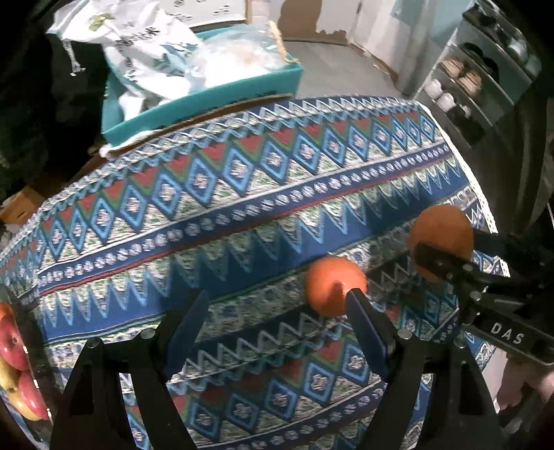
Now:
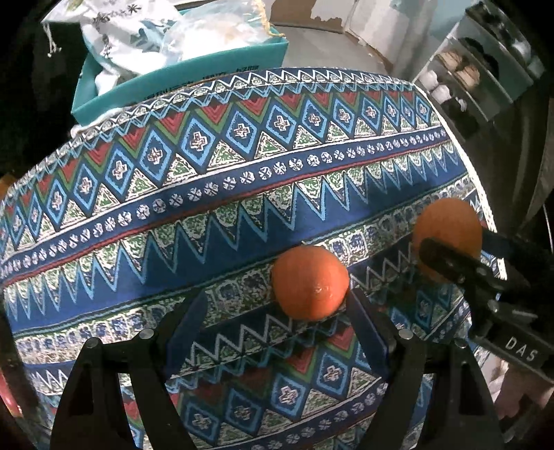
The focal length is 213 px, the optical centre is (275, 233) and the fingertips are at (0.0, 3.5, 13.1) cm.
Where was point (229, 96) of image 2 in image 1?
[261, 127]
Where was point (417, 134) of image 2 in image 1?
[422, 152]
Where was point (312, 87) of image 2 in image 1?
[331, 116]
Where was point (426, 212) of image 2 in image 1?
[421, 219]
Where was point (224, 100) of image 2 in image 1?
[257, 132]
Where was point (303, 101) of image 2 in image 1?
[324, 131]
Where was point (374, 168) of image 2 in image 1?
[385, 187]
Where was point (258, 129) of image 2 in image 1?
[287, 157]
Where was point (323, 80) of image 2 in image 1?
[339, 109]
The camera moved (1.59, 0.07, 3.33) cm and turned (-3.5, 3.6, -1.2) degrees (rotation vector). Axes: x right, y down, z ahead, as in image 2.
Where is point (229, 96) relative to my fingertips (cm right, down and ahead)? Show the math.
Match in image 1: (261, 127)
Lens distortion: too large to triangulate
Depth ~ 15.3 cm
Right of the camera ~ -4.0 cm
Down from the camera ~ -11.9 cm
From the fingertips = (right, down, depth) - fingertips = (-4.0, -11.9, 15.3) - (0.0, 3.5, 13.1) = (-4.0, -15.4, 2.2) cm
Between the fingers? no
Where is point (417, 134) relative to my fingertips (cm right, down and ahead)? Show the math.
Match in image 1: (422, 152)
Lens distortion: too large to triangulate
Depth ~ 20.1 cm
Right of the camera ~ 17.7 cm
Down from the camera ~ -12.4 cm
From the fingertips = (right, down, depth) - fingertips = (17.7, -12.4, 20.1) - (0.0, 3.5, 13.1) = (17.7, -15.9, 7.0) cm
Between the fingers? no
